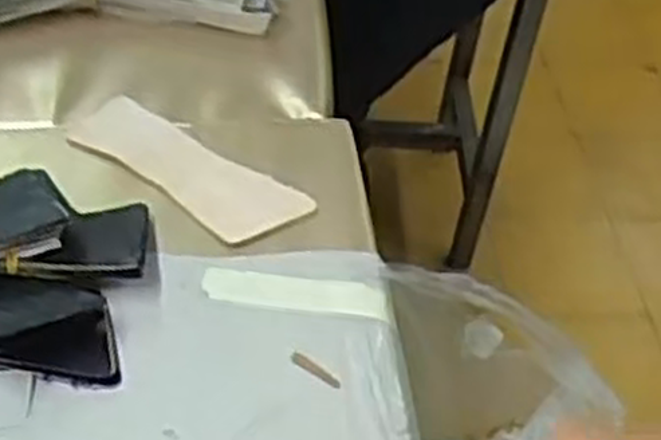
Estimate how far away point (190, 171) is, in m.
0.55
